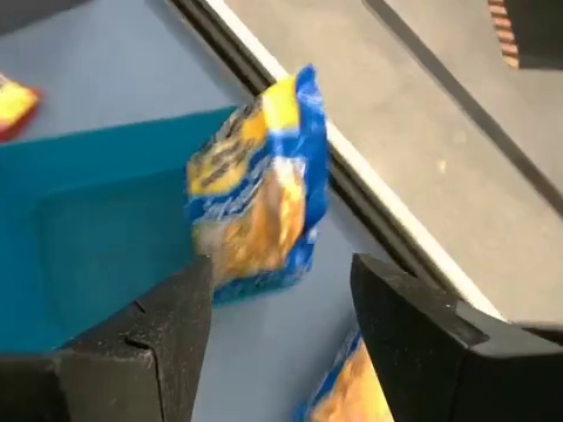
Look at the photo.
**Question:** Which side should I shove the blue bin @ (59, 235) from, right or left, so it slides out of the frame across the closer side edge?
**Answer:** right

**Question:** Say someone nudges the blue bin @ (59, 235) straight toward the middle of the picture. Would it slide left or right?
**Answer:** right

